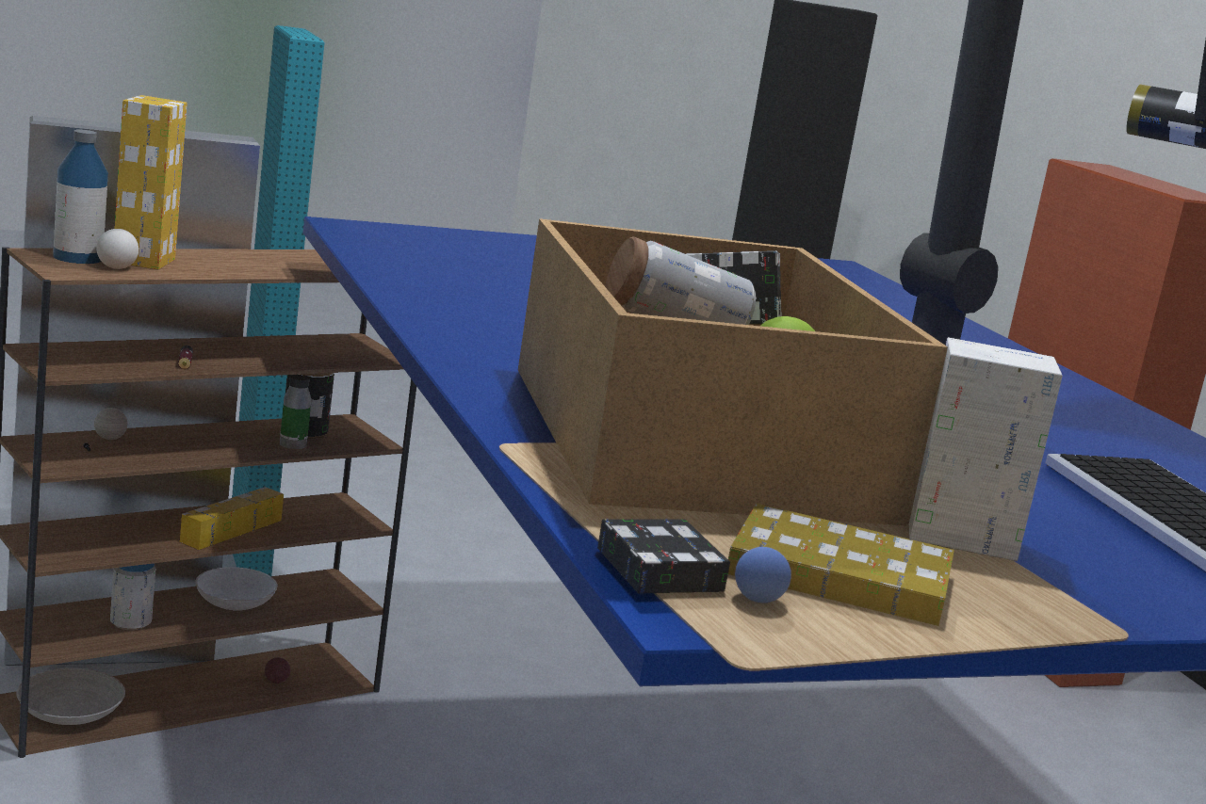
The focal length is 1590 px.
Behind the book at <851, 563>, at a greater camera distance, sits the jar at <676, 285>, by 0.2 metres.
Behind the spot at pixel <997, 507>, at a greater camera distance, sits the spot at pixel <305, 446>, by 1.1 metres.
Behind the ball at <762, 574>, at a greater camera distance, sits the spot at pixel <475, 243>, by 1.2 metres.
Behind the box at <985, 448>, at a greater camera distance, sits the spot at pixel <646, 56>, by 4.5 metres.
